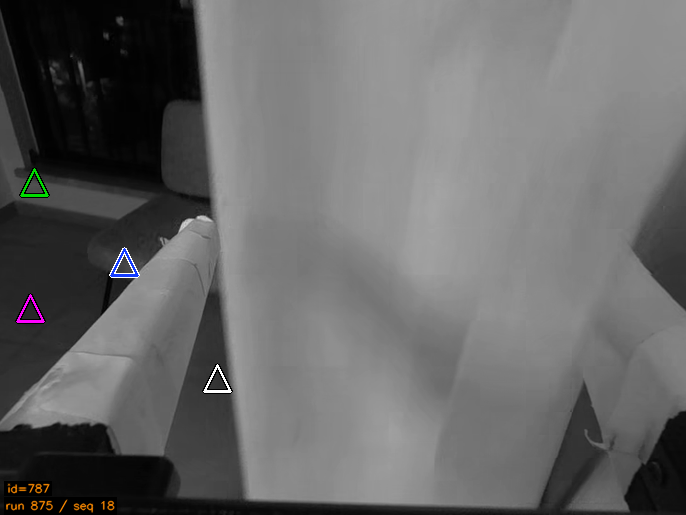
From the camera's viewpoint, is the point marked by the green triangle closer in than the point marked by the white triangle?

no

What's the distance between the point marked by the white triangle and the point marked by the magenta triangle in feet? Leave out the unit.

2.7

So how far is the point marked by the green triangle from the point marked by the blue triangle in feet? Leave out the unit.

3.4

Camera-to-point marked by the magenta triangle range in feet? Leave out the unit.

5.9

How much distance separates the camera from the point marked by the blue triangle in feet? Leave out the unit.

5.2

